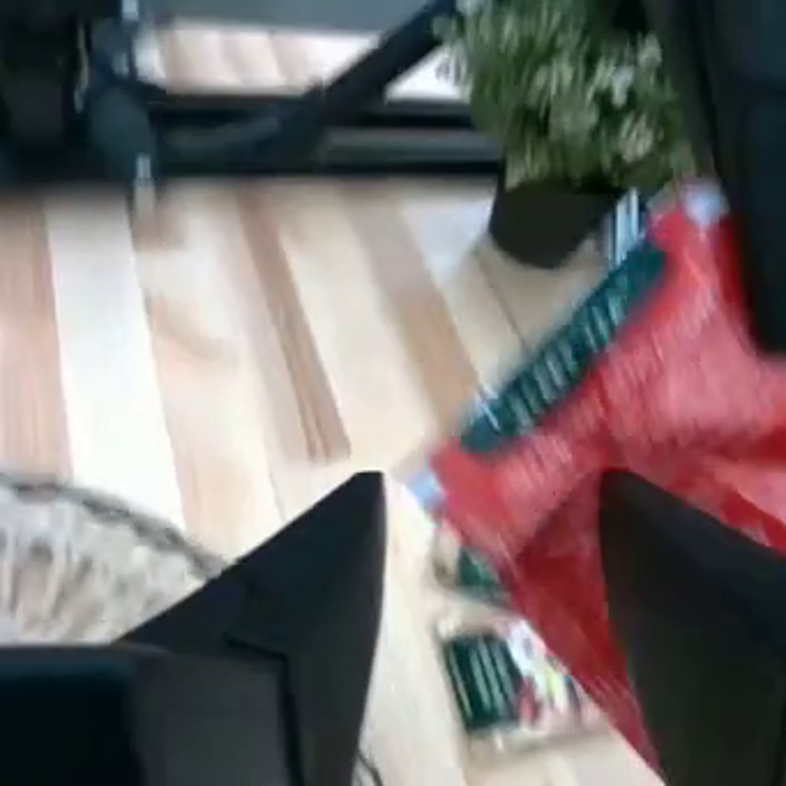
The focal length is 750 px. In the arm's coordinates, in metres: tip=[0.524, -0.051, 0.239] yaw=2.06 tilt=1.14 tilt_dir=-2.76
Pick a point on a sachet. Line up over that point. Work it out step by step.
Sachet: pixel (699, 427)
Spot straight below the gripper: (497, 508)
Gap right in the image ≈ 0.025 m
Gap up in the image ≈ 0.007 m
Image right, in the arm's axes = (cos(yaw), sin(yaw)) = (cos(2.06), sin(2.06)) = (-0.470, 0.883)
Image up, in the arm's axes = (-sin(yaw), cos(yaw)) = (-0.883, -0.470)
Move = gap right · image right + gap up · image up = 0.025 · (-0.470, 0.883) + 0.007 · (-0.883, -0.470) = (-0.018, 0.019) m
Goal = tip + move = (0.524, -0.051) + (-0.018, 0.019) = (0.506, -0.032) m
Distance to move = √((-0.018)² + 0.019²) = 0.026 m
Lined up already (within 0.02 m)? 0.026 ≥ 0.02, so no
